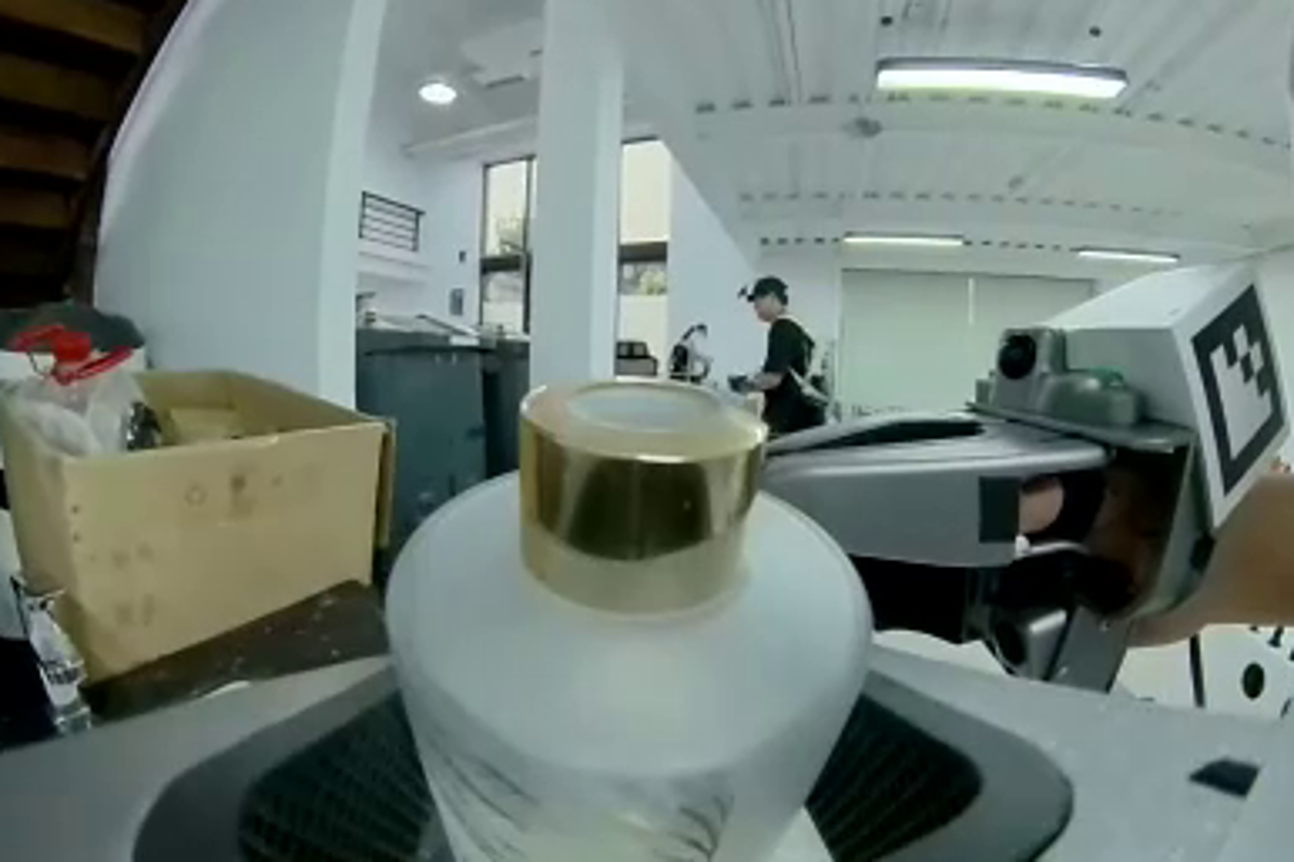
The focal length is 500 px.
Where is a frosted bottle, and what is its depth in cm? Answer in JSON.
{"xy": [621, 702], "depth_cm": 6.7}
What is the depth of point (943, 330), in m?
5.91
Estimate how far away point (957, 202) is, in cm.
446.2
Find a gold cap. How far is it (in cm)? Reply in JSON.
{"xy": [645, 494], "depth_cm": 6.7}
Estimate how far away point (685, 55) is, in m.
2.47
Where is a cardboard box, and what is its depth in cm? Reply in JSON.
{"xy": [209, 514], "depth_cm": 55.9}
